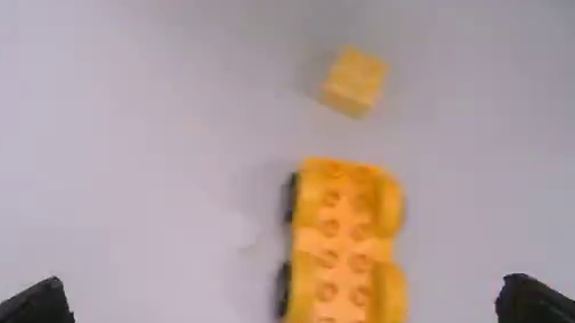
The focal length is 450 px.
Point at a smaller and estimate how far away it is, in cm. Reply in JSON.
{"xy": [353, 84], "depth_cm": 27.8}
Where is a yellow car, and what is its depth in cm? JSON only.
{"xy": [343, 289], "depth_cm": 21.4}
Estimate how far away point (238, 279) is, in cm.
23.1
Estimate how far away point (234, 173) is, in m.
0.26
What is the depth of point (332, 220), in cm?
22.8
